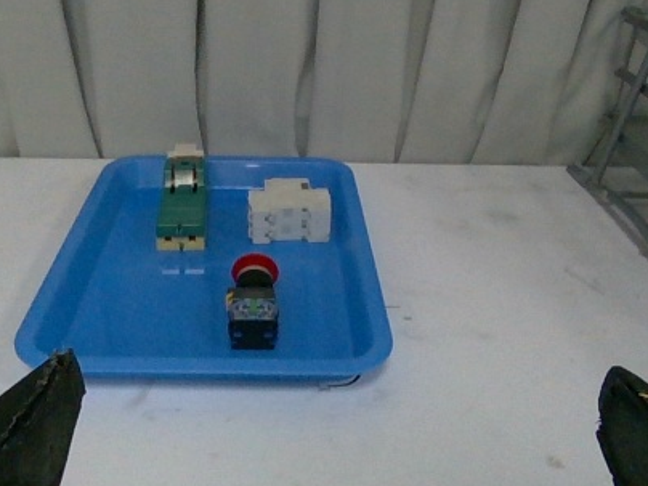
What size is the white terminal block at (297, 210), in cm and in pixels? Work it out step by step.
True size ≈ 7.6 cm
Edges: (249, 210), (331, 210)
Size in pixels = 331 - 249 = 82 px
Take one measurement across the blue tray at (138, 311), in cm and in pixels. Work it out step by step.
True size ≈ 26.2 cm
Edges: (53, 265), (374, 271)
Size in pixels = sqrt((374 - 53)^2 + (271 - 265)^2) = 321 px
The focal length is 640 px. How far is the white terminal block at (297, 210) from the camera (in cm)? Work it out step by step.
Distance from the camera = focal length * true size / size in pixels = 640 * 7.6 / 82 = 59.3 cm
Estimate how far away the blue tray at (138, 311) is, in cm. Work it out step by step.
Distance from the camera = focal length * true size / size in pixels = 640 * 26.2 / 321 = 52.2 cm
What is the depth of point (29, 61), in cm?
68.4
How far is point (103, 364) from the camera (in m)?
0.43
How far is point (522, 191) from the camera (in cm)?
70.4
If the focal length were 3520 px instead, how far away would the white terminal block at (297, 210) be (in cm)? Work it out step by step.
Distance from the camera = focal length * true size / size in pixels = 3520 * 7.6 / 82 = 326.2 cm
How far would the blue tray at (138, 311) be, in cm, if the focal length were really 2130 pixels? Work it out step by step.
Distance from the camera = focal length * true size / size in pixels = 2130 * 26.2 / 321 = 173.9 cm
